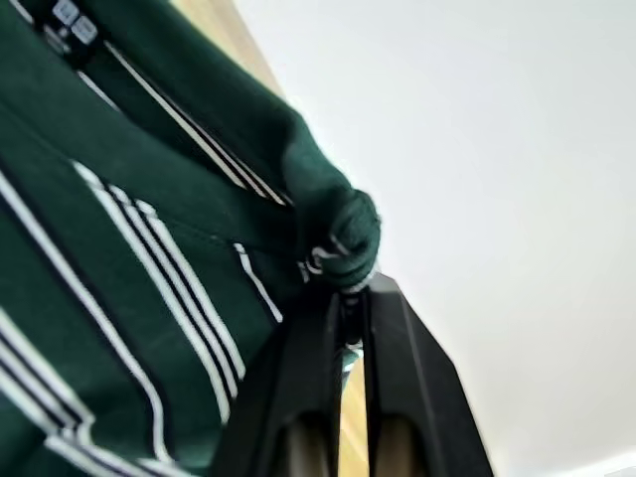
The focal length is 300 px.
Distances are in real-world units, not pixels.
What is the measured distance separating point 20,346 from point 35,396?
0.02 metres

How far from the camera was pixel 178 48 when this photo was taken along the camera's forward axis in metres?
0.12

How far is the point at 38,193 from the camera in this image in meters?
0.11

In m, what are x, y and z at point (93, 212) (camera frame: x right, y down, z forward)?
(-0.088, -0.017, 0.117)

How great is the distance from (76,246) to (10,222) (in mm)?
22

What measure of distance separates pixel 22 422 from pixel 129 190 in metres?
0.10

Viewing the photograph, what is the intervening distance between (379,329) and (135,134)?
0.391 feet

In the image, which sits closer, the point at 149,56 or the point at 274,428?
the point at 274,428

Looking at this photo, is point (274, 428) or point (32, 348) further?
point (32, 348)

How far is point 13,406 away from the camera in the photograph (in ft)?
0.35

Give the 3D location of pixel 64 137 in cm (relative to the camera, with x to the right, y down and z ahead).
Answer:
(-9.9, -4.5, 11.5)

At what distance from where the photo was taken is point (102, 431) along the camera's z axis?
0.12 meters

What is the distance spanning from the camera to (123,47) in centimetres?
12.3

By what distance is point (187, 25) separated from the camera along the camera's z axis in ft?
0.37

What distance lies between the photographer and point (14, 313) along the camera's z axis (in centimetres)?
10.8

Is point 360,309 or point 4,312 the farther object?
point 4,312

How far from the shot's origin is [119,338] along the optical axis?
4.79 inches

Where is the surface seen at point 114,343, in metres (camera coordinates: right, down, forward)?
(-0.083, 0.035, 0.122)

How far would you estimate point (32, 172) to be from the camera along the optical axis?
11.0 centimetres
